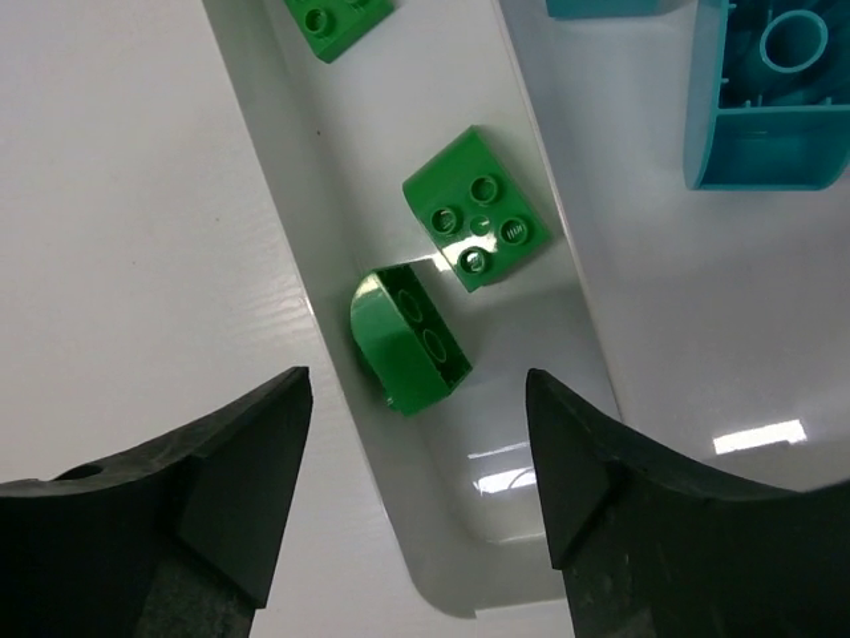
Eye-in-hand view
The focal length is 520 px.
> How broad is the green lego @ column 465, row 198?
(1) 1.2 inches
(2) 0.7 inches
1
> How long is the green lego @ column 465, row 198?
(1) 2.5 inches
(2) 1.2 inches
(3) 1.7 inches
3
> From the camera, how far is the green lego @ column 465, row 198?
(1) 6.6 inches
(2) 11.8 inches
1
